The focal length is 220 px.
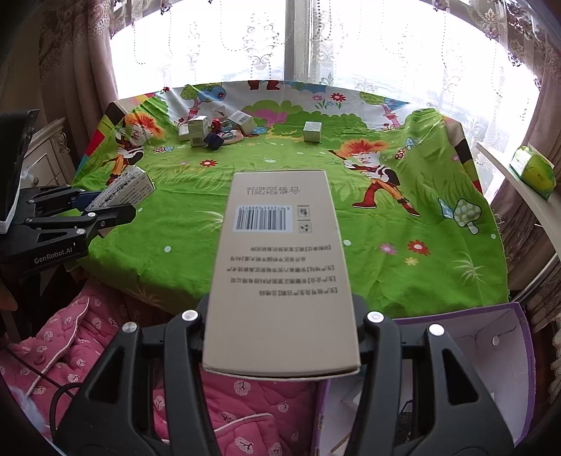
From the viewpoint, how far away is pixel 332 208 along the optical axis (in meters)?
0.095

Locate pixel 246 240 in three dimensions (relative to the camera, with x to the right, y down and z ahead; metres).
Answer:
(-0.015, 0.009, 0.085)

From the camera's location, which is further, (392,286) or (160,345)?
(392,286)

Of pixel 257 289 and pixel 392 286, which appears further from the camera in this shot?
pixel 392 286

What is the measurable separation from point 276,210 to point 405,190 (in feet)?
1.169

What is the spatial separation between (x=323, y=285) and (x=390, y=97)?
70.2 centimetres

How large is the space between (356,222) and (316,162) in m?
0.178

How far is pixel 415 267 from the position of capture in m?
0.225

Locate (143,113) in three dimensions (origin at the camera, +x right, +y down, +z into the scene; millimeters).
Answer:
(-398, -300, 467)

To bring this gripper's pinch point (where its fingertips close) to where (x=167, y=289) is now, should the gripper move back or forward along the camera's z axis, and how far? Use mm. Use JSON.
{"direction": "forward", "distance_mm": 81}

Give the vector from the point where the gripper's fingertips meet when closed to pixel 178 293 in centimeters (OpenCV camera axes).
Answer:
(-11.7, 4.6, 7.9)

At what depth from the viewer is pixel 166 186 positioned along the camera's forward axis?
1.139ft

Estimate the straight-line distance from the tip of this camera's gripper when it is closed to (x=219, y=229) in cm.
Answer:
16.8

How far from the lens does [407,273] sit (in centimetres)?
21.9

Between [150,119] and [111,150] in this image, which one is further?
[150,119]

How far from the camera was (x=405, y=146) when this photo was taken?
1.280 ft

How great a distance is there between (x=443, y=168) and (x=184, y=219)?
463 mm

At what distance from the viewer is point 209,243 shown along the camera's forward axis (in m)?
0.256

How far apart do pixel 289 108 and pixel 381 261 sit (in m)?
0.506

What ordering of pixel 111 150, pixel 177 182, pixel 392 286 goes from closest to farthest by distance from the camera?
pixel 392 286 → pixel 177 182 → pixel 111 150

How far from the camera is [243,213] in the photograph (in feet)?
0.306

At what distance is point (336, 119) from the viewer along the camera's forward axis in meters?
0.537

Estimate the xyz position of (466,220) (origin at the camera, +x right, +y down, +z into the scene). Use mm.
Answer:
(311, 4, 270)

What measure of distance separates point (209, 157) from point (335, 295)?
43.8cm

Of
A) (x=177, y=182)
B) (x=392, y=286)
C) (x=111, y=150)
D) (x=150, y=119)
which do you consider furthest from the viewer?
(x=150, y=119)

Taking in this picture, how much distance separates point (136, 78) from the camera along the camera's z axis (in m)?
0.557

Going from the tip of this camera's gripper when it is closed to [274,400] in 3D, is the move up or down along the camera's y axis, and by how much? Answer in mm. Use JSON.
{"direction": "down", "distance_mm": 153}
